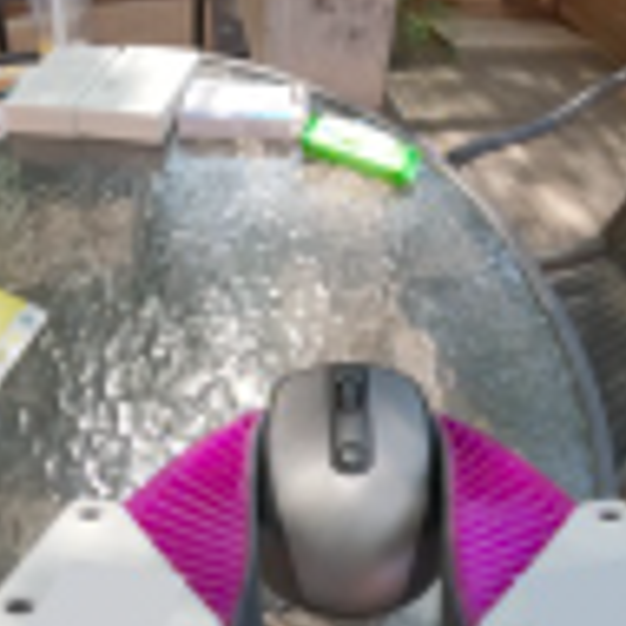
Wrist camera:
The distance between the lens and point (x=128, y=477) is 265 mm.
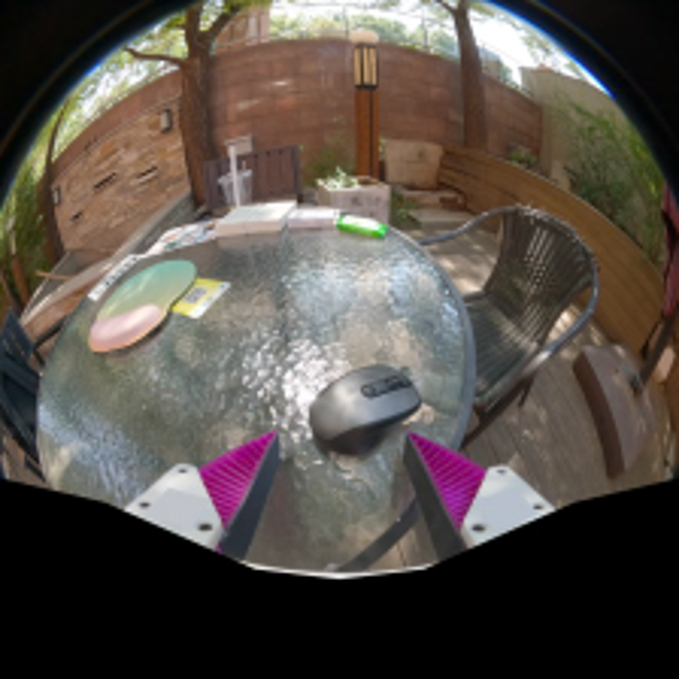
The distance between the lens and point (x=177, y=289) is 365 mm.
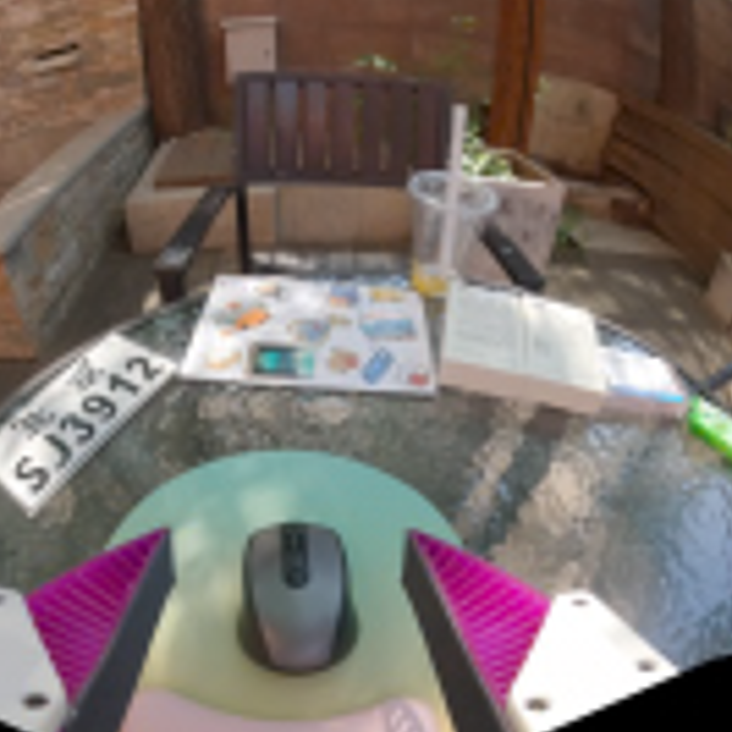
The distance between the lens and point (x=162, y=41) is 2094 mm.
